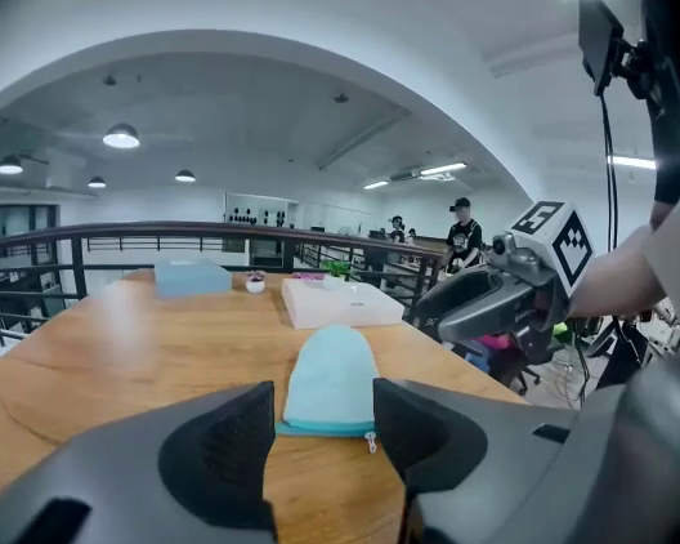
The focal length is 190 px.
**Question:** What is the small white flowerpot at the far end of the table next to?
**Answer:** The small white flowerpot is next to the blue box, just to its right.

**Question:** Looking at this photo, what's the depth of the point at x=446, y=175? Answer in a sentence.
**Answer:** The distance from the camera to the point at x=446, y=175 is 13.4 feet.

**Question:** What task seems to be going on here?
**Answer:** Someone seems to be using hand-held grippers to handle a light blue zippered item on a wooden table.

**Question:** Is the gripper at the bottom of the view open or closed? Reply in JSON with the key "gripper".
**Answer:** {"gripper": "open"}

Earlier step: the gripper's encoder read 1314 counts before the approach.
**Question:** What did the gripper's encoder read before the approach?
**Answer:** 1314 counts

